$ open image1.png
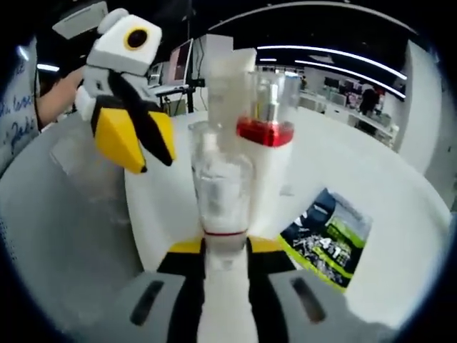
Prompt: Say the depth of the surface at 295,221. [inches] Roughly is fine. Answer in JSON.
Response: {"answer_in": 7}

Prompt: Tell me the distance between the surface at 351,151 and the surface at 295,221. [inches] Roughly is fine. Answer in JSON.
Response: {"answer_in": 16}

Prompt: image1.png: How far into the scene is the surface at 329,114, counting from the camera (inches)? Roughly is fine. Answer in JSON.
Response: {"answer_in": 69}

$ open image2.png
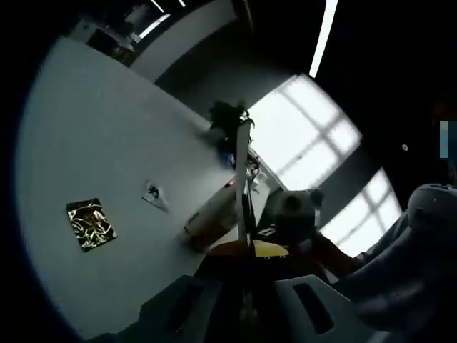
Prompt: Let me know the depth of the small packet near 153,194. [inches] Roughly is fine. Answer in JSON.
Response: {"answer_in": 10}

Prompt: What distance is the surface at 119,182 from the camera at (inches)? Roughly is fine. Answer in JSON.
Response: {"answer_in": 8}

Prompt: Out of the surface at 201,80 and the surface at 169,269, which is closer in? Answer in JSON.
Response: {"answer": "surface at 169,269"}

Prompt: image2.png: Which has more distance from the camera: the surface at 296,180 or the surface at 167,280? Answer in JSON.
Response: {"answer": "surface at 296,180"}

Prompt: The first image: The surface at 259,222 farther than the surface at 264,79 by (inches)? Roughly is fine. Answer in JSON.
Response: {"answer_in": 2}

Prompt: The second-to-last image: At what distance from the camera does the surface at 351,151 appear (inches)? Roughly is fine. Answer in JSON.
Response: {"answer_in": 15}

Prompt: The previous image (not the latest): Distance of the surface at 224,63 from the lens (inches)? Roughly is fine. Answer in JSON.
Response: {"answer_in": 4}

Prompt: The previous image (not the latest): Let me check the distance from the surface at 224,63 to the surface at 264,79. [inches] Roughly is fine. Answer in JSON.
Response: {"answer_in": 2}

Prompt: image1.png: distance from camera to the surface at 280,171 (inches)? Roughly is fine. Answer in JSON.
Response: {"answer_in": 4}

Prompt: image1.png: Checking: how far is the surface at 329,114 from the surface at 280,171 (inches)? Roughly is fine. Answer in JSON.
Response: {"answer_in": 94}

